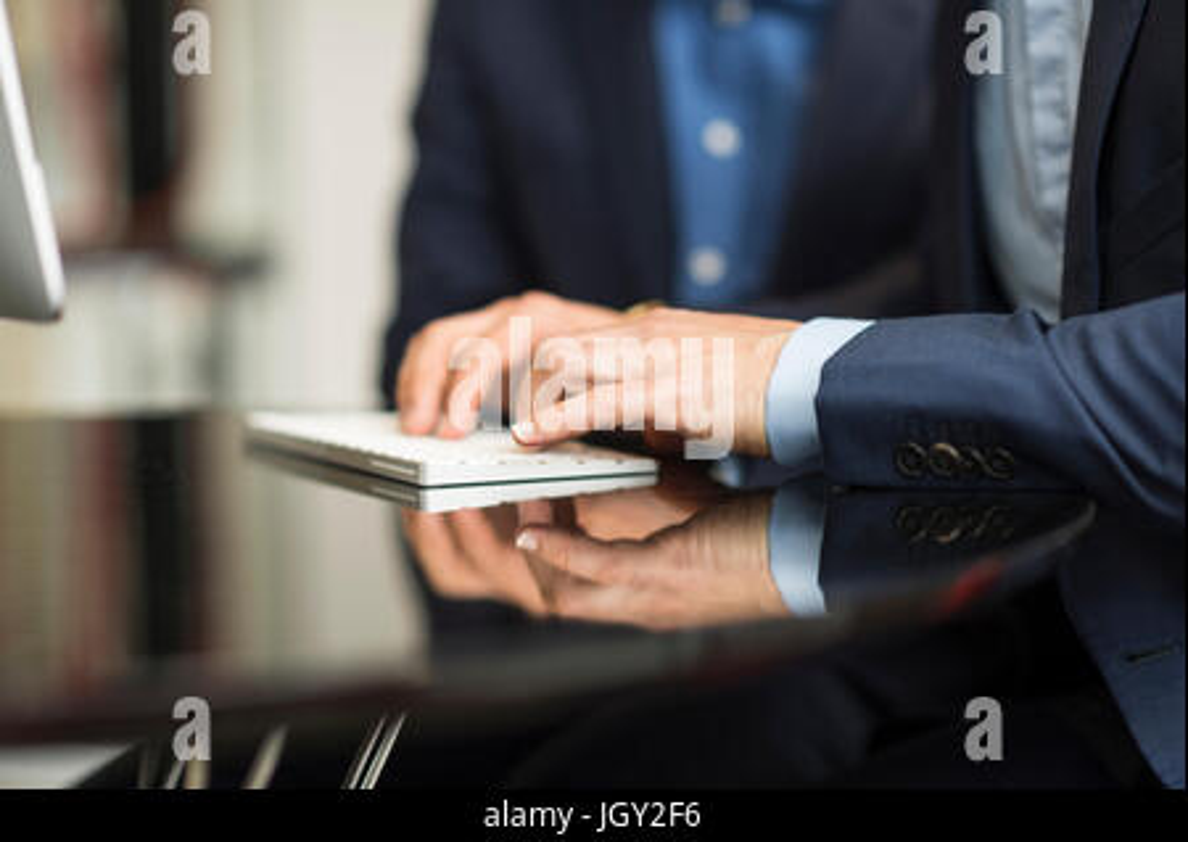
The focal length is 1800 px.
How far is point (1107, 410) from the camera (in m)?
0.81
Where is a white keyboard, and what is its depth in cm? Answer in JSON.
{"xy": [434, 455], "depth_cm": 90.5}
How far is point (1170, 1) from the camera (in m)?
0.87
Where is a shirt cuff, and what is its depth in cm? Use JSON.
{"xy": [803, 389], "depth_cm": 88.4}
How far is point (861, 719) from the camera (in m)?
1.06
